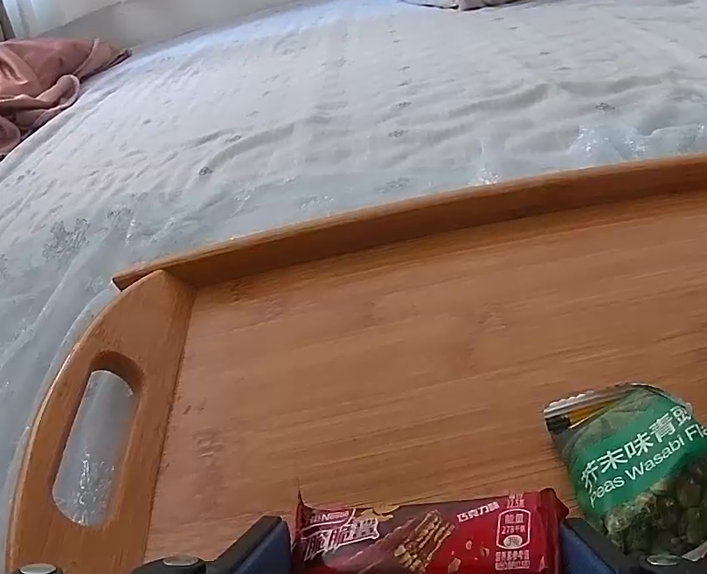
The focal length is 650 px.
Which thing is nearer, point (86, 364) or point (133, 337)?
point (86, 364)

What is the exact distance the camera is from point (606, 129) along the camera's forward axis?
1.303 ft

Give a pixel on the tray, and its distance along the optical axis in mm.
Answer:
(151, 311), 285 mm

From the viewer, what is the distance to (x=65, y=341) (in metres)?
0.297

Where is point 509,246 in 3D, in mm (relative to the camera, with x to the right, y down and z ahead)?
(70, -19, 289)

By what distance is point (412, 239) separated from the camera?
312mm

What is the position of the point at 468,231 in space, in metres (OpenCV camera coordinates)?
(0.054, -0.027, 0.308)

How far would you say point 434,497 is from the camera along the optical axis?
0.599 ft

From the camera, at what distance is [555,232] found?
0.292 metres

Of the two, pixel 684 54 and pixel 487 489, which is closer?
pixel 487 489

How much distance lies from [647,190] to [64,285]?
319mm

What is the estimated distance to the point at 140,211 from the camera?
39.7cm

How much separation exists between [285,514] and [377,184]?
0.807 ft

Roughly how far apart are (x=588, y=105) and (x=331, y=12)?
871mm

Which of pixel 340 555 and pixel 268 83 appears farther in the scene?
pixel 268 83

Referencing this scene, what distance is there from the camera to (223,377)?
10.02 inches

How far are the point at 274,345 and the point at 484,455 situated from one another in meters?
0.106

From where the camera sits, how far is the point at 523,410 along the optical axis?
0.204 meters
